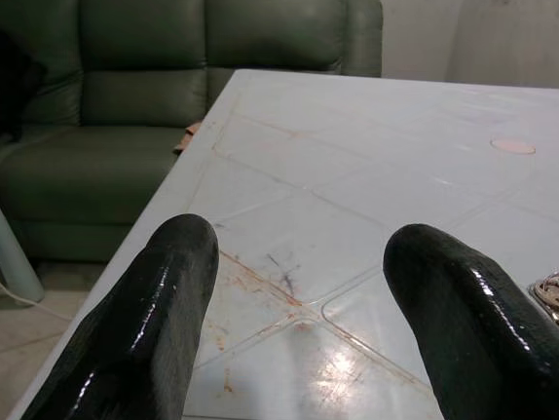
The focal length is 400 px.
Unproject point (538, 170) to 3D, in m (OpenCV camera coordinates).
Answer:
(0.275, -0.043, 0.421)

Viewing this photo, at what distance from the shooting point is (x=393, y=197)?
0.354 metres

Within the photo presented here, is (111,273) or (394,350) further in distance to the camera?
(111,273)

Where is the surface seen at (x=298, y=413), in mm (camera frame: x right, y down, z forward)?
(8, 89, 174)

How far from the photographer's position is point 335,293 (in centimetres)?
24.2

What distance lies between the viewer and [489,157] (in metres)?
0.451

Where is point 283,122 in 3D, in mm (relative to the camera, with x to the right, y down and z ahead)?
(6, -119, 534)

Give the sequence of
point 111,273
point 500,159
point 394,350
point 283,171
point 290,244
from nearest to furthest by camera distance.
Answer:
1. point 394,350
2. point 111,273
3. point 290,244
4. point 283,171
5. point 500,159

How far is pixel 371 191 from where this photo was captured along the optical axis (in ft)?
1.187

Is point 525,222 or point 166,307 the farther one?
point 525,222

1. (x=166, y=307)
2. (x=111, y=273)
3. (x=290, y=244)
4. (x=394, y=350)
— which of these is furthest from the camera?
(x=290, y=244)

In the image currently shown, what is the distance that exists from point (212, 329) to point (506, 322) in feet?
0.568

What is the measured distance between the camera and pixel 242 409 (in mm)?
175

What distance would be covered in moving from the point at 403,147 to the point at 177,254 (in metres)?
0.428

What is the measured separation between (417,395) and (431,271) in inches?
5.06

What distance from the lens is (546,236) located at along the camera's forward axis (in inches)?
12.06

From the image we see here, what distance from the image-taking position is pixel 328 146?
1.504 feet

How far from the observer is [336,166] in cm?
41.1

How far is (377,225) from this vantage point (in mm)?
311

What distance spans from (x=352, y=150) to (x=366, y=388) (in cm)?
30.9

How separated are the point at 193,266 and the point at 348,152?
38.3 cm

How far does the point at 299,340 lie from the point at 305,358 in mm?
11

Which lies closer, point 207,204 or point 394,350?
point 394,350
